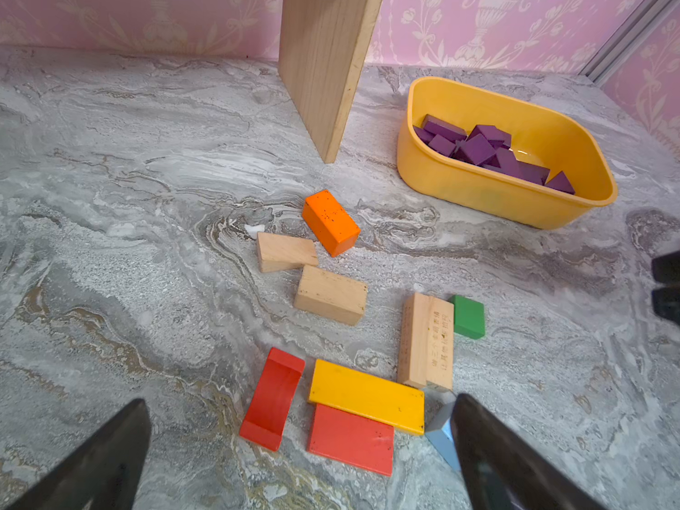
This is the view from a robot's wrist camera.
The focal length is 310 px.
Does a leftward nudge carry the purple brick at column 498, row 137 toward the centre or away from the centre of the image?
Toward the centre.
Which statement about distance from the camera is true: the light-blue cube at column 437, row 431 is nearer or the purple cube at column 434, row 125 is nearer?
The light-blue cube is nearer.
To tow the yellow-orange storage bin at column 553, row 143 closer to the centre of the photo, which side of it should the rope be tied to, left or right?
Left.
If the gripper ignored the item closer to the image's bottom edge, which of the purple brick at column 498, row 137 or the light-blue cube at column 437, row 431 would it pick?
The purple brick.
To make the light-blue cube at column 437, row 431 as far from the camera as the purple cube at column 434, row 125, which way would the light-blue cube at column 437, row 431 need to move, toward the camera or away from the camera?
Away from the camera.
